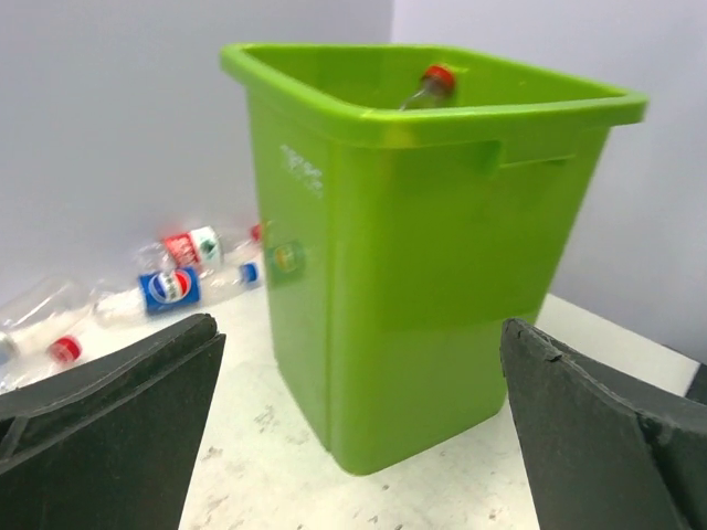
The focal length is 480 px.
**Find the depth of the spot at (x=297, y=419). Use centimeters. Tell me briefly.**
In this image, the depth of the spot at (x=297, y=419) is roughly 55.6 centimeters.

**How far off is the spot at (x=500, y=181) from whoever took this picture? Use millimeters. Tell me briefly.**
The camera sees the spot at (x=500, y=181) at a depth of 347 millimeters.

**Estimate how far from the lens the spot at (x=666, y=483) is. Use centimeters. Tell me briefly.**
From the viewpoint of this photo, the spot at (x=666, y=483) is 6.1 centimeters away.

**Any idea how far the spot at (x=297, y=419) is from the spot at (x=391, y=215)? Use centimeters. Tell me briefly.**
The distance of the spot at (x=297, y=419) from the spot at (x=391, y=215) is about 32.9 centimeters.

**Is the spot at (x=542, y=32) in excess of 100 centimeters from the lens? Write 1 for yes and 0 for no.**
0

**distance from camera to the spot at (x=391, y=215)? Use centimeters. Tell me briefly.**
The distance between the lens and the spot at (x=391, y=215) is 32.2 centimeters.

